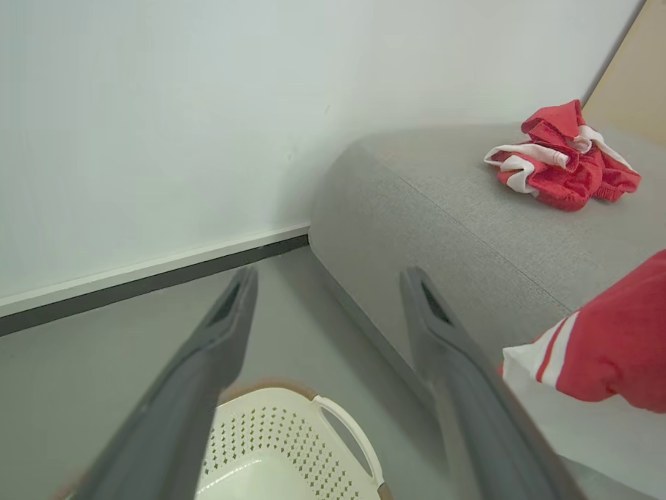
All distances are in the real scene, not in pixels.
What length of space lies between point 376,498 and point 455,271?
0.273 metres

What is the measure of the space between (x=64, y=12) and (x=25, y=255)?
1.022 ft

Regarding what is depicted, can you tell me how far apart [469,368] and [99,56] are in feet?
1.675

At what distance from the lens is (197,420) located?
0.225 ft

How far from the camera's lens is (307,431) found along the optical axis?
0.429m

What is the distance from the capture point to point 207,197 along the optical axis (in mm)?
604

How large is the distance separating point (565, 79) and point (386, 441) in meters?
1.270

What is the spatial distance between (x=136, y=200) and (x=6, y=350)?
0.290 m

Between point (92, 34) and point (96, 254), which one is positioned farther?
point (96, 254)

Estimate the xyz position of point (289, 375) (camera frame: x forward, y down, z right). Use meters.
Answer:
(0.574, 0.206, -0.071)

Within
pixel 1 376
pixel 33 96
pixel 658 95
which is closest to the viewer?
pixel 33 96

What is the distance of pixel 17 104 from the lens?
377 mm

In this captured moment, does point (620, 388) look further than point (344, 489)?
No

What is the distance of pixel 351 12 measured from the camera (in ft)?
1.888

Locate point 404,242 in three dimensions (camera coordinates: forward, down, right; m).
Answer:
(0.496, -0.011, 0.098)

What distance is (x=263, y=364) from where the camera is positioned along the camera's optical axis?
58.0 centimetres

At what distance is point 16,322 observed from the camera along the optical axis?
500 millimetres

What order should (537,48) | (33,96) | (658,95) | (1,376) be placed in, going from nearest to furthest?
(33,96) < (1,376) < (537,48) < (658,95)

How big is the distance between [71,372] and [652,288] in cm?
64.1

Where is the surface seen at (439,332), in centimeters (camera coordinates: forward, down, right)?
(8.6, 2.0, 2.6)

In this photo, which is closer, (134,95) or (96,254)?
(134,95)

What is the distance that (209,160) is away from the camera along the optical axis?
0.567m

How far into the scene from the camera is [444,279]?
1.496ft
